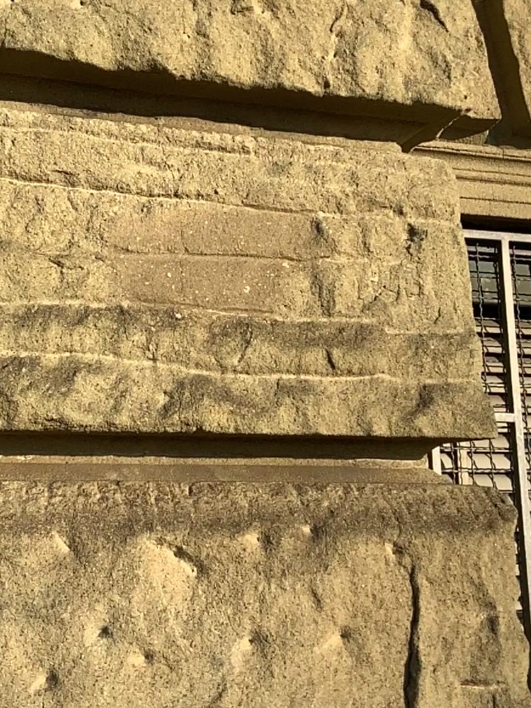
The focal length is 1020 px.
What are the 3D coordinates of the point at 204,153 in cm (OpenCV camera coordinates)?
(-9, -29, 143)

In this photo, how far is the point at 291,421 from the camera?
4.52ft

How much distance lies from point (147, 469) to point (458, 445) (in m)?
0.50

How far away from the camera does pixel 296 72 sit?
58.5 inches

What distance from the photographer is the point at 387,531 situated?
1.39 metres

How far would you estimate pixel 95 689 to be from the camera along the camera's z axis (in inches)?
47.8

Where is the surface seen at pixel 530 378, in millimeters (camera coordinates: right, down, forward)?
(576, 52, 2279)

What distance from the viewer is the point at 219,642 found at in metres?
1.28

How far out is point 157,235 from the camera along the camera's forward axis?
4.53 ft

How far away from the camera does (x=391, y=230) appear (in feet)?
4.98

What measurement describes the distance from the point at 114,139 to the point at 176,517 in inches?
20.5

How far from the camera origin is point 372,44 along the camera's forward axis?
1534 millimetres

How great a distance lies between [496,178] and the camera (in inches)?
83.2

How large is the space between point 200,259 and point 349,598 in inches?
19.3

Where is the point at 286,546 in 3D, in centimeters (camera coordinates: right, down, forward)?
(3, 25, 134)
